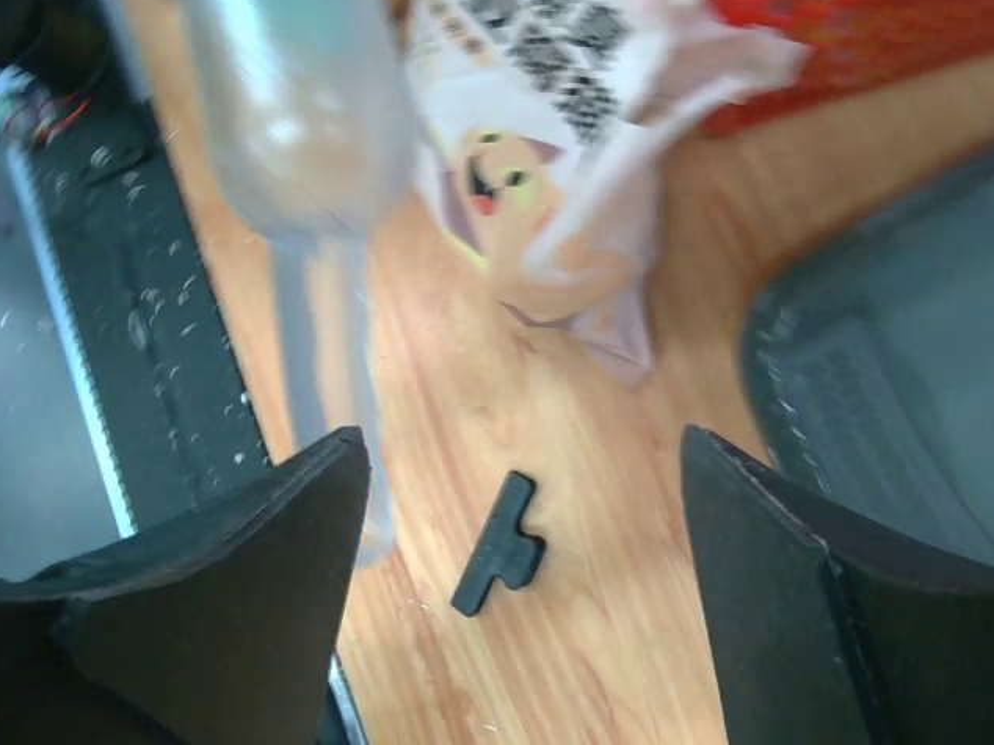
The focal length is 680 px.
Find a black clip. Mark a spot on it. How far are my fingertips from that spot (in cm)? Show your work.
Where the fingertips would meet: at (496, 446), depth ~ 14.9 cm
Black clip: at (508, 549), depth ~ 44.4 cm
Forward = object depth - fingertip depth = 44.4 - 14.9 = 29.5 cm
Right of the fingertips ~ -0.4 cm
Down from the fingertips ~ 10.4 cm
Distance = sqrt(forward**2 + right**2 + down**2) = sqrt(29.5**2 + (-0.4)**2 + 10.4**2) = 31.3 cm
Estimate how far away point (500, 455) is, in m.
0.464
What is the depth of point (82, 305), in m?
0.519
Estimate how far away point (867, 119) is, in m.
0.444
